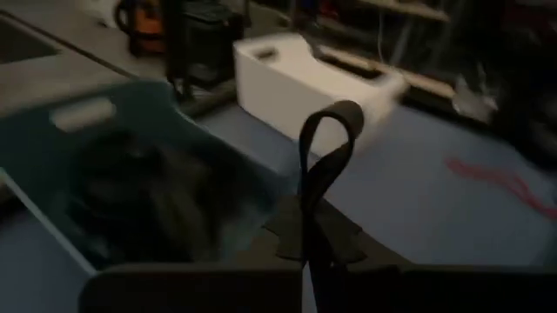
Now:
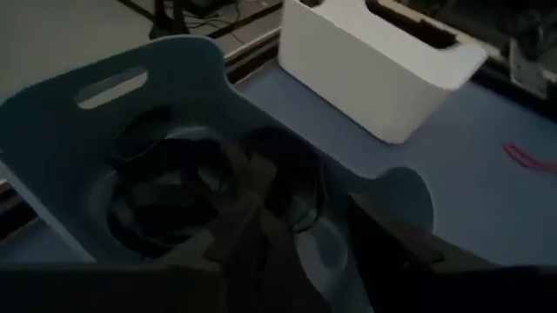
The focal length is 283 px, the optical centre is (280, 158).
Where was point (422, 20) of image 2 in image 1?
[372, 66]
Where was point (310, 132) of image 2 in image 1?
[259, 154]
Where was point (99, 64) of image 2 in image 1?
[75, 98]
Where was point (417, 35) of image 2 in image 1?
[369, 78]
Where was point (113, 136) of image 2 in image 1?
[86, 153]
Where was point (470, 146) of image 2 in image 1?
[410, 159]
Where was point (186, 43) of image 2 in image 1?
[145, 84]
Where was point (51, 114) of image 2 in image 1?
[36, 131]
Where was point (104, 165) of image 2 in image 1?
[78, 177]
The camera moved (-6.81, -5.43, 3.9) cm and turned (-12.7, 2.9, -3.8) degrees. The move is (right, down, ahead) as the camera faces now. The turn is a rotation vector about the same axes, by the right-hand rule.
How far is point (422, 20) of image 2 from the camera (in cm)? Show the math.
Same point in image 1: (372, 66)
Lens distortion: small
With the camera's turn undone = (372, 66) rotated by (12.7, -2.9, 3.8) degrees = (373, -1)
Shift in x = 373 - 422 = -49 px
Pixels from centre = 373 - 280 = 93 px
Depth = (focal length · move right - pixels from centre · move ahead) / shift = (283 · (-6.81) - 93 · 3.9) / (-49) = (-1927.23 - 362.7) / (-49) = -2289.93 / (-49) = 46.7 cm
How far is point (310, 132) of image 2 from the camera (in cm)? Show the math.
Same point in image 1: (259, 154)
Lens distortion: small
With the camera's turn undone = (259, 154) rotated by (12.7, -2.9, 3.8) degrees = (246, 88)
Shift in x = 246 - 310 = -64 px
Pixels from centre = 246 - 280 = -34 px
Depth = (focal length · move right - pixels from centre · move ahead) / shift = (283 · (-6.81) - (-34) · 3.9) / (-64) = (-1927.23 - (-132.6)) / (-64) = -1794.63 / (-64) = 28.0 cm
